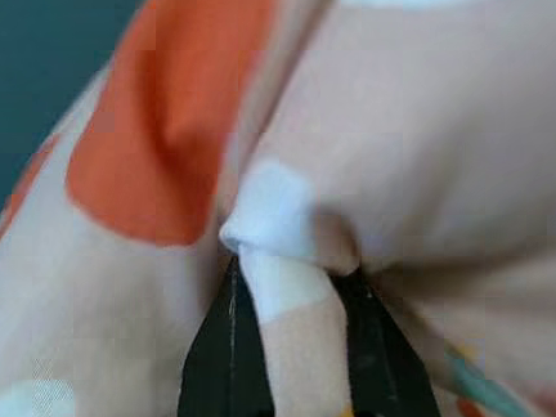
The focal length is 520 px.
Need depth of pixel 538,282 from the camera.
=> 8.5 cm
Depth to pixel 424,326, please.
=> 9.3 cm
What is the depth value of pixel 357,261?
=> 8.0 cm
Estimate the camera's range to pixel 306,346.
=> 7.0 cm
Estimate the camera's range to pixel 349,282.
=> 7.9 cm
